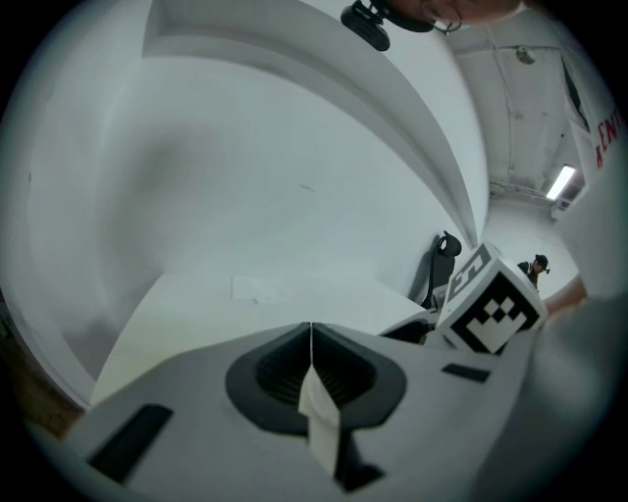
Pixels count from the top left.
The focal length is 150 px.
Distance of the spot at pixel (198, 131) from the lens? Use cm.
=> It's about 22.2 cm away.
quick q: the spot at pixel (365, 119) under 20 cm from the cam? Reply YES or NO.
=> NO
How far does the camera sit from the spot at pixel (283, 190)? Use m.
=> Depth: 0.362 m.
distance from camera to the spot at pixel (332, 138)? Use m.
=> Approximately 0.374 m.
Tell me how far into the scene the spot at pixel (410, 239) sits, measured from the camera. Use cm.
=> About 74.3 cm from the camera.
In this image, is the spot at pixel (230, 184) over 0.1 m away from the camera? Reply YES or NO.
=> YES
